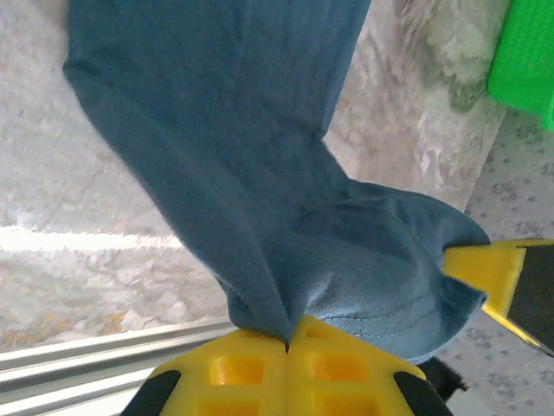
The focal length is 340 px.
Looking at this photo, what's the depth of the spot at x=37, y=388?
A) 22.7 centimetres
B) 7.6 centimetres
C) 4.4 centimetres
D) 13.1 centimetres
A)
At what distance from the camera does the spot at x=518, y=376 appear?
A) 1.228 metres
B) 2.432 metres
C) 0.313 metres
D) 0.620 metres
D)
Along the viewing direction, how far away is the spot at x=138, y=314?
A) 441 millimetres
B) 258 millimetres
B)
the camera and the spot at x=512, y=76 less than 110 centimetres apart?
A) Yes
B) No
A)
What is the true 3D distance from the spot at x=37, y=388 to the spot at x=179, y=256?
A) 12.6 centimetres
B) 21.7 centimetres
A)
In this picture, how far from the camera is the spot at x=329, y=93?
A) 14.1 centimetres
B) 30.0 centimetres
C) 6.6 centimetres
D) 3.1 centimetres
B)
